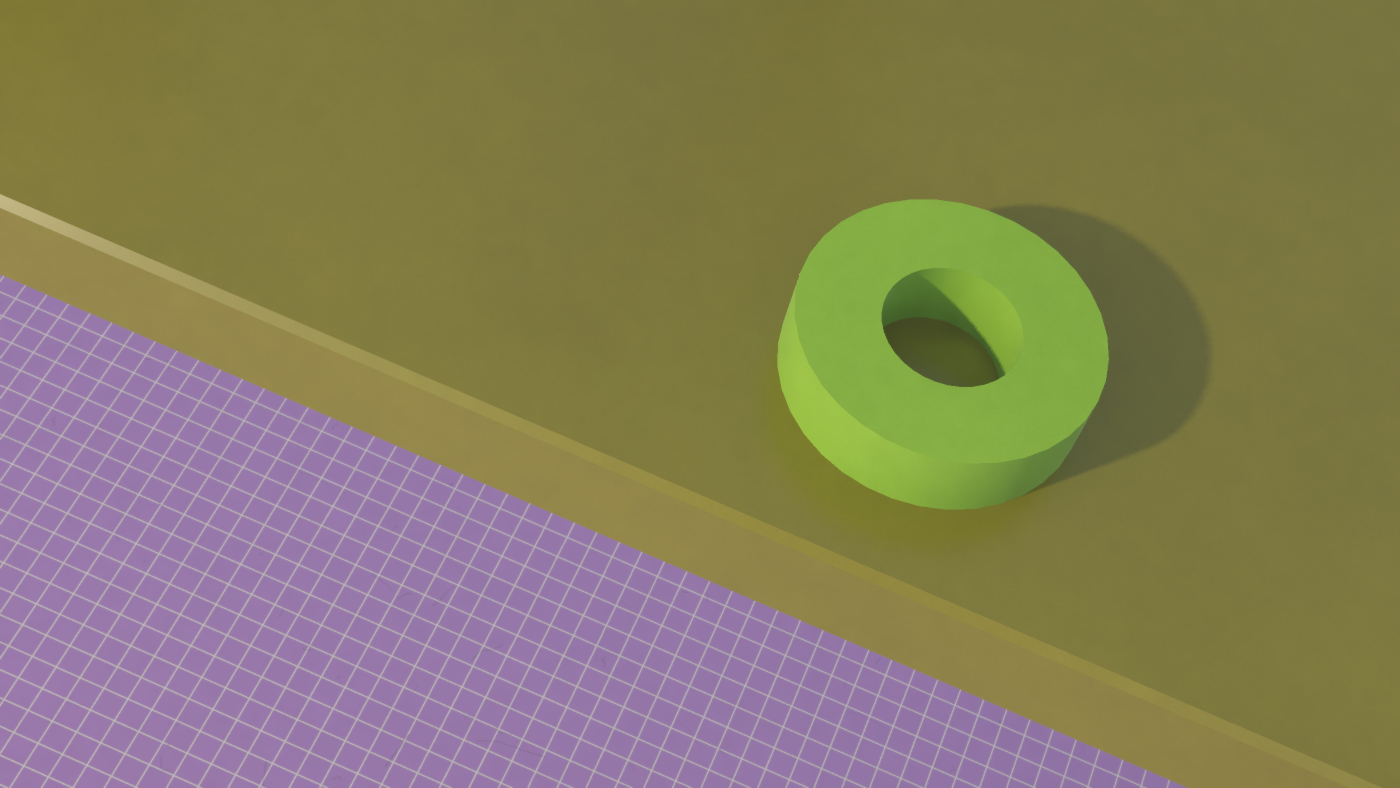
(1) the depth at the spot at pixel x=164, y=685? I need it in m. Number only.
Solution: 1.39
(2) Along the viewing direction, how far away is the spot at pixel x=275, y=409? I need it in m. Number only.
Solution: 1.51
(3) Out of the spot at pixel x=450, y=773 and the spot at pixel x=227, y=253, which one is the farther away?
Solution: spot at pixel x=450, y=773
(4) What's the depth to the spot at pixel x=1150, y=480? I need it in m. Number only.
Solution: 0.51
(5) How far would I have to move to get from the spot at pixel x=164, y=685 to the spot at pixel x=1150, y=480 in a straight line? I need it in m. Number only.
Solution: 0.98
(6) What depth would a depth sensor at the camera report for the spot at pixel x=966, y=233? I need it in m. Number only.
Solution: 0.52
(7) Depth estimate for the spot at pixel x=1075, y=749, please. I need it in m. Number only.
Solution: 1.47
